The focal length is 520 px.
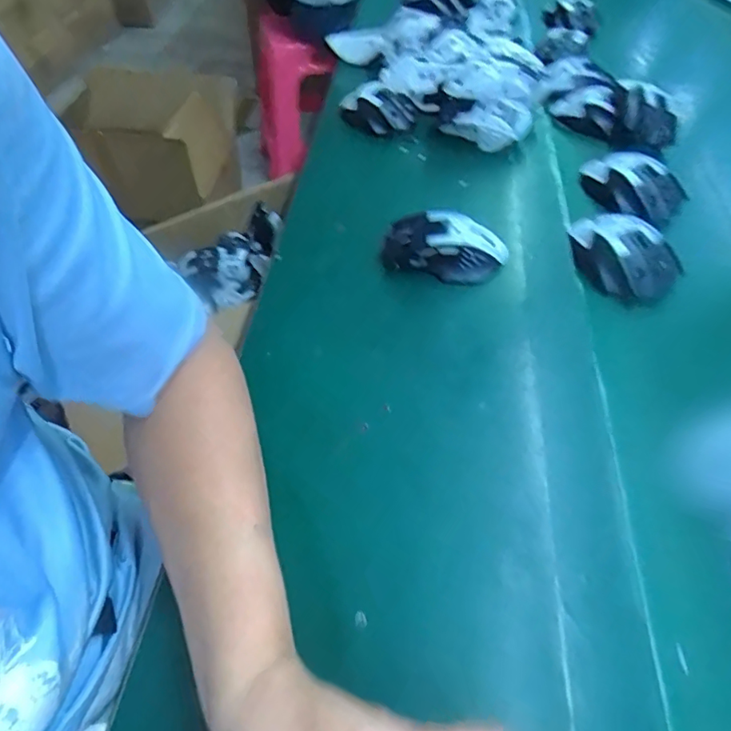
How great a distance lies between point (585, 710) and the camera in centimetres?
28.3

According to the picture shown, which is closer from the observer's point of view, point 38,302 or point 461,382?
point 38,302

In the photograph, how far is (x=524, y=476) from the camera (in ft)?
1.199

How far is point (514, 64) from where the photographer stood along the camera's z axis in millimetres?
621

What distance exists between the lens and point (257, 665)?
0.781 feet

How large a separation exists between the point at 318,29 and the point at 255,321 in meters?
1.311

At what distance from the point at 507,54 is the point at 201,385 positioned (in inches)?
23.65

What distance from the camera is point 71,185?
0.246 meters

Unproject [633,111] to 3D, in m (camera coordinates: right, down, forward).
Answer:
(0.348, -0.329, 0.668)

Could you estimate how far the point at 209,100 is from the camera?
1.562 m

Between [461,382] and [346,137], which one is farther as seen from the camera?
[346,137]

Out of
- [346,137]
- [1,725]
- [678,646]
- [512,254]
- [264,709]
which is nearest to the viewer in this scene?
[264,709]

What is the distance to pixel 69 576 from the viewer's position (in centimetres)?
31.9

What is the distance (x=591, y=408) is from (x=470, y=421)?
96mm

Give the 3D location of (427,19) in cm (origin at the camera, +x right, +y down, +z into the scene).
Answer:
(9.4, -52.5, 78.3)

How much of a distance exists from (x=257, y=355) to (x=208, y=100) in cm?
141.4

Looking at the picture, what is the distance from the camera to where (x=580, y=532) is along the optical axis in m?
0.343

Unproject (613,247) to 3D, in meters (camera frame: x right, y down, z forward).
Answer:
(0.233, -0.111, 0.486)

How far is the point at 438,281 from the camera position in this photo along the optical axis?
49.3cm

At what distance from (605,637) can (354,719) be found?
0.174 meters

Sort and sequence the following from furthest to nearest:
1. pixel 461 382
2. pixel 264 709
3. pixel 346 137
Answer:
1. pixel 346 137
2. pixel 461 382
3. pixel 264 709

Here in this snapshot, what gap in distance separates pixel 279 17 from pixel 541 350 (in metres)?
1.585

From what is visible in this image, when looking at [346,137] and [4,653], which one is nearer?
[4,653]
